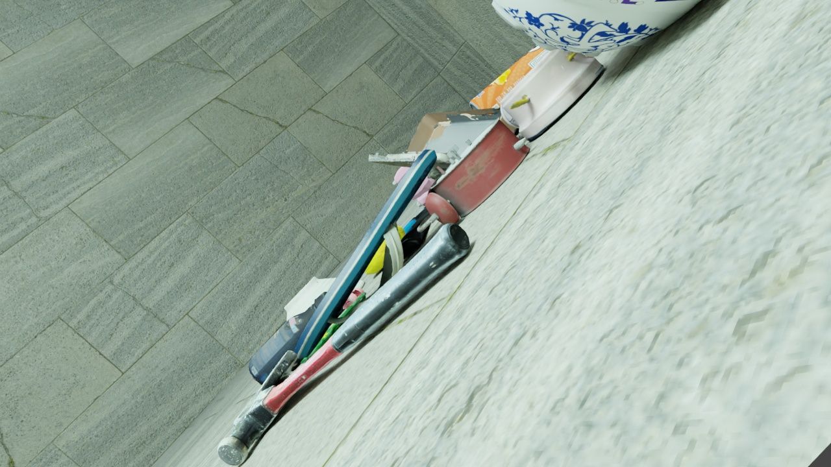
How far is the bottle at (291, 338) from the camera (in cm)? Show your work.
Endpoints: (325, 294), (249, 372)
True size: about 15.6 cm
Size in the image = sqrt((325 - 249)^2 + (372 - 294)^2) = 109 px
Focal length: about 600 px
Depth = focal length * true size / size in the image = 600 * 15.6 / 109 = 85.9 cm
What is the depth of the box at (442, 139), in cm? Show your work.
Endpoints: (368, 160), (500, 111)
True size: about 19.8 cm
Size in the image = sqrt((500 - 368)^2 + (160 - 111)^2) = 141 px
Depth = focal length * true size / size in the image = 600 * 19.8 / 141 = 84.3 cm
